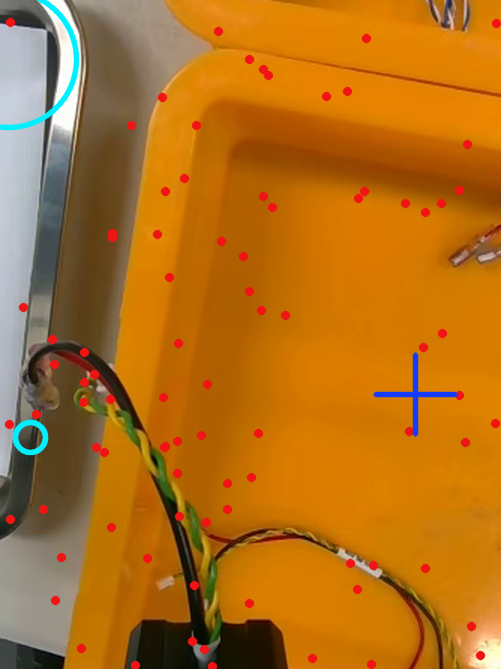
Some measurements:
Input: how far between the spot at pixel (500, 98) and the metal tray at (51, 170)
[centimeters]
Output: 16cm
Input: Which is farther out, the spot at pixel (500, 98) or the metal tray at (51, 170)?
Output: the metal tray at (51, 170)
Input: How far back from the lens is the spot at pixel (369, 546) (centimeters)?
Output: 29cm
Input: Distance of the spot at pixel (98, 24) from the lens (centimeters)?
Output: 25cm
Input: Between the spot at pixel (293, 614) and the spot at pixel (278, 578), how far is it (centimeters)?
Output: 2cm
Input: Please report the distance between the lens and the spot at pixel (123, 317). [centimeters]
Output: 21cm
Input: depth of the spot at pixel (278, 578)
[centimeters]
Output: 29cm
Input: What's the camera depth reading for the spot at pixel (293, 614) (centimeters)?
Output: 30cm
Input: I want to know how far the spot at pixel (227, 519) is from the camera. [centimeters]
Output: 29cm
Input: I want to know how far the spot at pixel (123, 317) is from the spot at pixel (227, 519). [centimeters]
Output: 13cm
